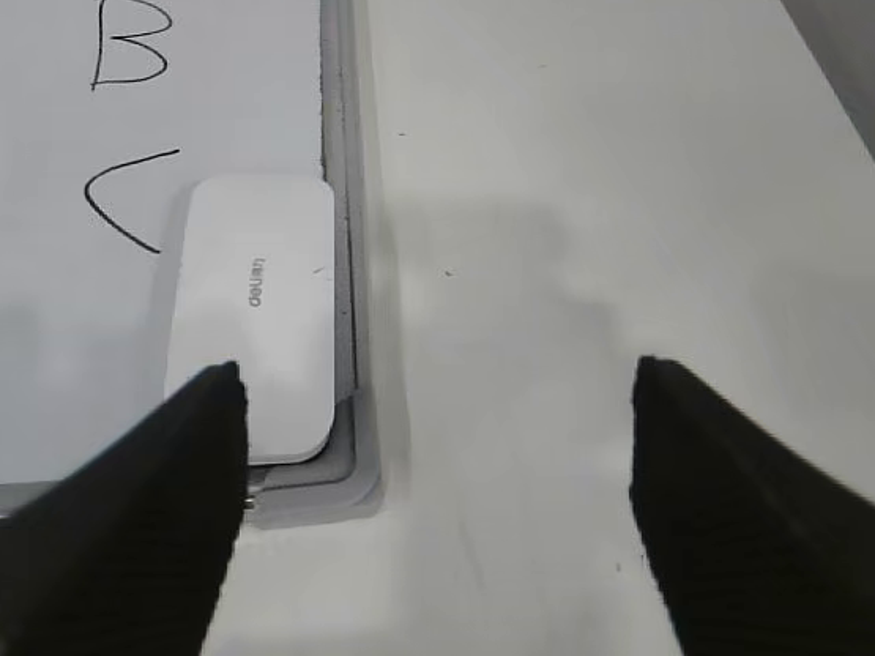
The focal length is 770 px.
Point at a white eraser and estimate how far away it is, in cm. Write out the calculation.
Pixel: (254, 294)
Edges: (174, 319), (333, 319)
Apparent size = 333 - 174 = 159 px
Physical size ~ 6.0 cm
Distance = focal length * physical size / apparent size = 770 * 6.0 / 159 = 29.1 cm
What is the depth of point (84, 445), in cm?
29.8
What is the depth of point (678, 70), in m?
0.502
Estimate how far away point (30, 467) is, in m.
0.291
